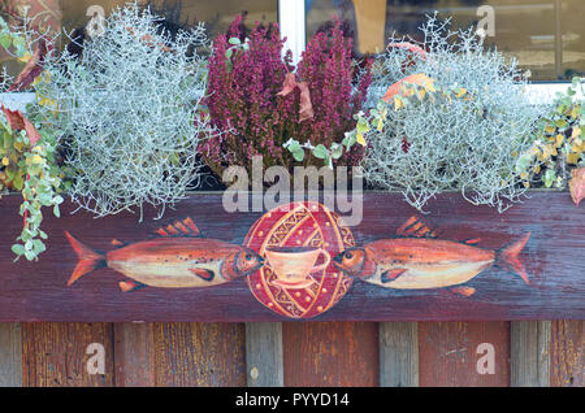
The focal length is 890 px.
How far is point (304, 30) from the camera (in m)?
1.475
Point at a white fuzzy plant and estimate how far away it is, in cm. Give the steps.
Pixel: (130, 113)
Edge pixels: (122, 209), (135, 4)
Size in pixels = √((135 - 122)² + (209 - 4)²) = 205 px
Actual size ≈ 30.1 cm
Distance from the camera = focal length · actual size / size in pixels = 890 · 30.1 / 205 = 130.7 cm
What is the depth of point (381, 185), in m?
1.319
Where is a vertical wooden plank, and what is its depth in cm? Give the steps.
Pixel: (330, 353)
Edge pixels: (284, 353), (377, 355)
Size in pixels = √((377 - 284)² + (355 - 353)²) = 93 px
Actual size ≈ 14.3 cm
Distance from the camera = focal length · actual size / size in pixels = 890 · 14.3 / 93 = 136.8 cm
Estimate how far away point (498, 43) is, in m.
1.560
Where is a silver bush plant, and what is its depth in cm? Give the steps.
Pixel: (450, 120)
Edge pixels: (432, 16), (468, 200)
Size in pixels = √((468 - 432)² + (200 - 16)²) = 187 px
Actual size ≈ 27.3 cm
Distance from the camera = focal length · actual size / size in pixels = 890 · 27.3 / 187 = 129.9 cm
